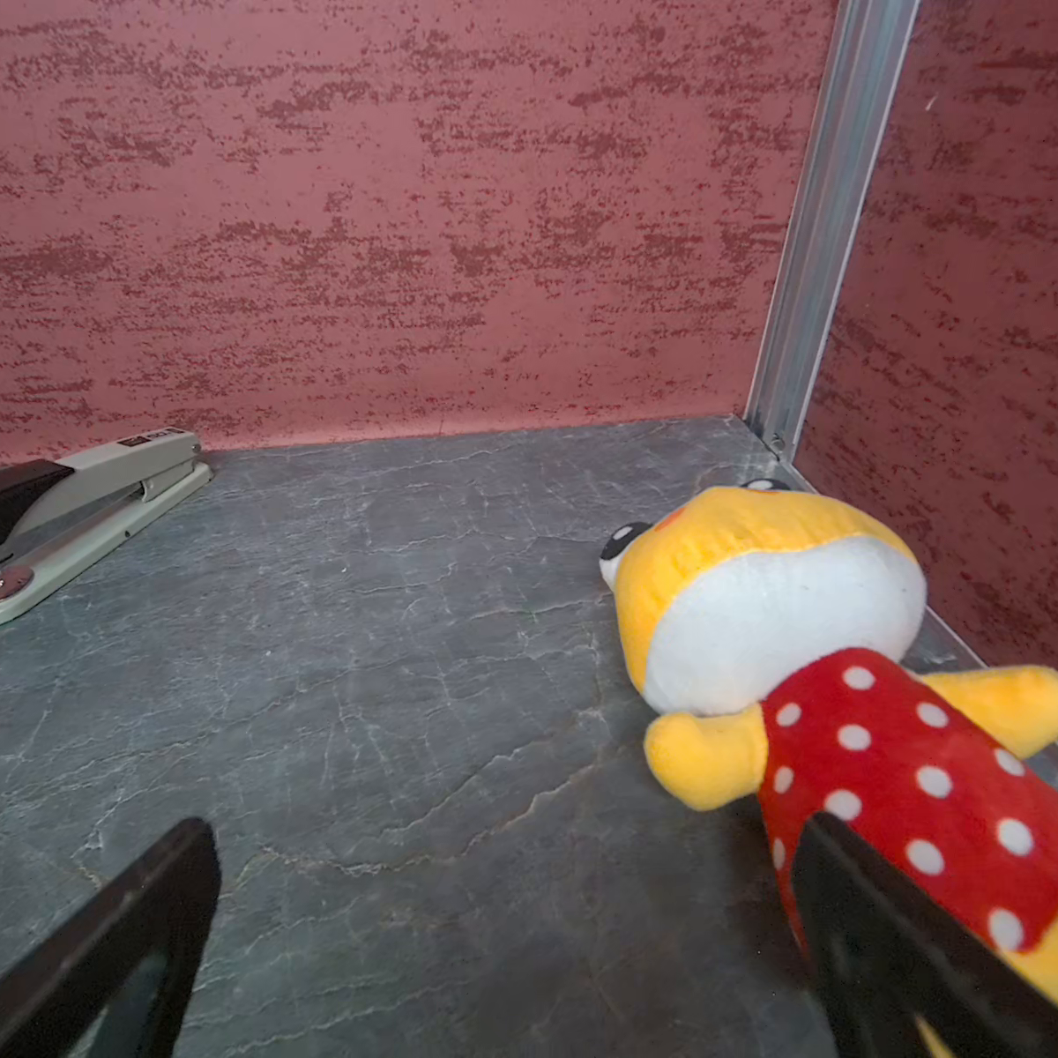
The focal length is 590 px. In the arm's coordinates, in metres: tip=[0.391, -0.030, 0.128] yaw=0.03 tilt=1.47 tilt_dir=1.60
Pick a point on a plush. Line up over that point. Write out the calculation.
Plush: pixel (851, 731)
Spot straight below the gripper: below the picture
Gap right in the picture: about 0.100 m
Gap up in the picture: about 0.063 m
Picture right, in the arm's axes = (cos(yaw), sin(yaw)) = (cos(0.03), sin(0.03)) = (1.000, 0.030)
Picture up, in the arm's axes = (-sin(yaw), cos(yaw)) = (-0.030, 1.000)
Move = gap right * picture right + gap up * picture up = 0.100 * (1.000, 0.030) + 0.063 * (-0.030, 1.000) = (0.098, 0.066) m
Goal = tip + move = (0.391, -0.030) + (0.098, 0.066) = (0.489, 0.036) m
Length of the move = sqrt(0.098^2 + 0.066^2) = 0.118 m
Lined up to begin with (within 0.02 m)? 0.118 >= 0.02, so no
